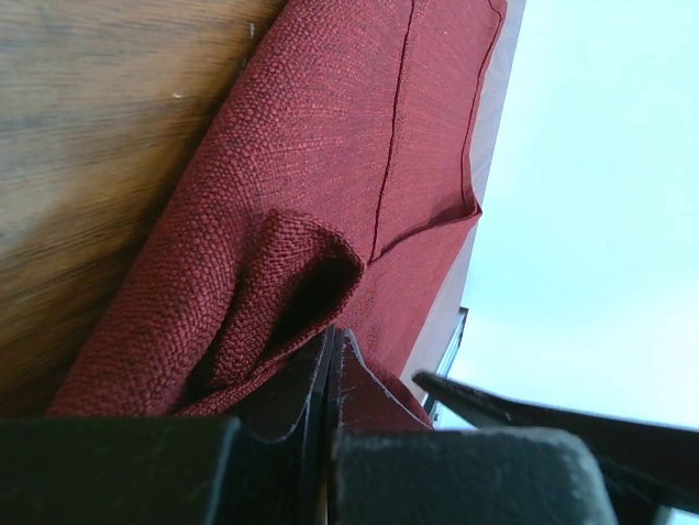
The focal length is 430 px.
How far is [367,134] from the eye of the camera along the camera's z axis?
0.148 meters

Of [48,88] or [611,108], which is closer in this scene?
[48,88]

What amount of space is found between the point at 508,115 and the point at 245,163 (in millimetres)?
586

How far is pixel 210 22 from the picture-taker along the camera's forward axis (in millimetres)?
76

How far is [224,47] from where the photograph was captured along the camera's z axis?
0.081 m

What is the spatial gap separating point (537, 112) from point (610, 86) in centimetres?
8.7

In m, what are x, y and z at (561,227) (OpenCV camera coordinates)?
(0.305, -0.051, 0.610)

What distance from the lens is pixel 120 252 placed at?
0.236 ft

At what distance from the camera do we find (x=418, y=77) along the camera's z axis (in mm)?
183

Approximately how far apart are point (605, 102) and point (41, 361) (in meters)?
0.640

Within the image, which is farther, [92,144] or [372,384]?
[372,384]

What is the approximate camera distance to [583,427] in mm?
139

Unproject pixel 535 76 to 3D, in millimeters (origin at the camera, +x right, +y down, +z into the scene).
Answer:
(246, -245, 558)

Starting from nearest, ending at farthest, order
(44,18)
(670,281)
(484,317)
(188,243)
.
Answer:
(44,18)
(188,243)
(670,281)
(484,317)

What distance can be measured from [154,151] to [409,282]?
7.80 inches

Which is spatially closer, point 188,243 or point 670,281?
point 188,243

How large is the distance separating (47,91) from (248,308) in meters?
0.052

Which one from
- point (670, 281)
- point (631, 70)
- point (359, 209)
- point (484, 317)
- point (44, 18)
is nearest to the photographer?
point (44, 18)

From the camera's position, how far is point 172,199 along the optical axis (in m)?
0.079

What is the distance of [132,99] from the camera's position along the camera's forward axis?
0.066 meters

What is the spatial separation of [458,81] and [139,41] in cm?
22.4

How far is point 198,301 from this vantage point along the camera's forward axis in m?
0.076

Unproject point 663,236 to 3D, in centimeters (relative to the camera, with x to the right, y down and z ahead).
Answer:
(41.8, -3.5, 55.8)
